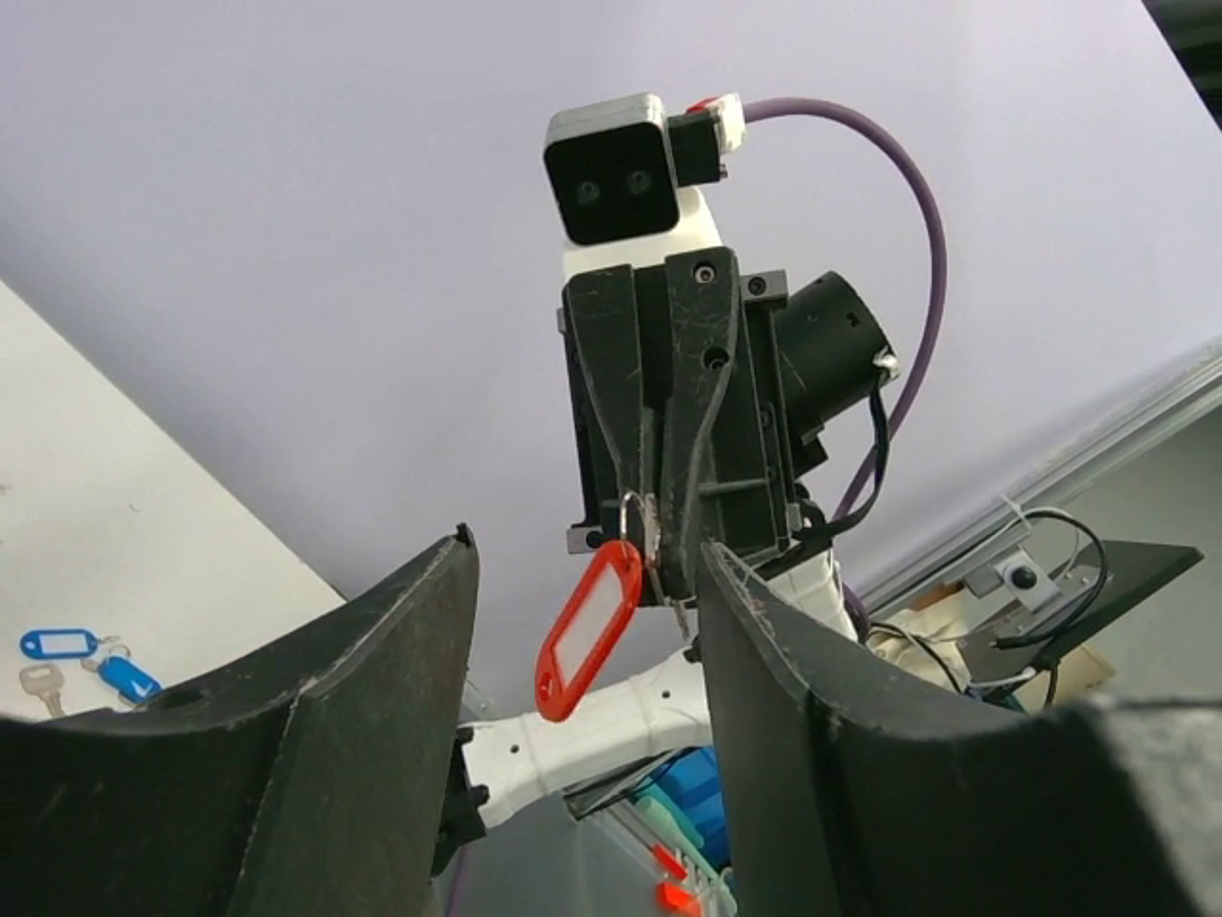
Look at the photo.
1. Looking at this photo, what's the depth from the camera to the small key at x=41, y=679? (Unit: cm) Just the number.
49.3
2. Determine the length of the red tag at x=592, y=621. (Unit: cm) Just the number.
4.2
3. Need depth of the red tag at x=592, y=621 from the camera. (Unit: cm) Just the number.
16.8
